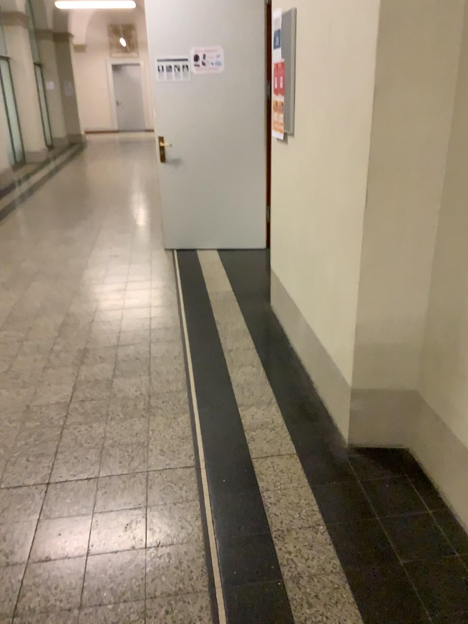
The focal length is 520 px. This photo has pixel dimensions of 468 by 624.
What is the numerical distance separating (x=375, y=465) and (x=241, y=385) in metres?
0.86

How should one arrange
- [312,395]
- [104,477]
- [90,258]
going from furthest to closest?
[90,258], [312,395], [104,477]

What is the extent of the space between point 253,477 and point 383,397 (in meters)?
0.64

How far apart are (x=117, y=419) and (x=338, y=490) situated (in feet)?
3.64

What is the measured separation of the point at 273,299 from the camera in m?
3.71

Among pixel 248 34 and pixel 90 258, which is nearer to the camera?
pixel 248 34

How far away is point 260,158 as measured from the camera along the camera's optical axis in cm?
478

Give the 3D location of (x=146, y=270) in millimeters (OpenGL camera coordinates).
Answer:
(-764, 305, -4594)

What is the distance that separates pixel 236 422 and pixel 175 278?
2.15 metres

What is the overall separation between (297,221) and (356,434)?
1189 mm

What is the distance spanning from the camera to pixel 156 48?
4.59 meters

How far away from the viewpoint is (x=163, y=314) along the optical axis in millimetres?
3723

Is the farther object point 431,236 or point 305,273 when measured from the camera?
point 305,273

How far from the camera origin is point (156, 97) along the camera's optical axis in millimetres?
4699

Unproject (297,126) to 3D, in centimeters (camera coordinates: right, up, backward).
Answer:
(33, 93, -270)

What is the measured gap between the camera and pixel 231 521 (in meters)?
1.92

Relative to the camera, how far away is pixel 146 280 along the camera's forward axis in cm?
438

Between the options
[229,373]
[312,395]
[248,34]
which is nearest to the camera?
[312,395]

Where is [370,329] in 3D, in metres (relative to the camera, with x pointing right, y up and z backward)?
(0.56, -0.10, -2.12)

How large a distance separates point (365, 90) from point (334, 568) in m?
1.63

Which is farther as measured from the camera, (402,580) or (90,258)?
(90,258)

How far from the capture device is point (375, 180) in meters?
1.91

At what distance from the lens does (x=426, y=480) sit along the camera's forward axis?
2090mm
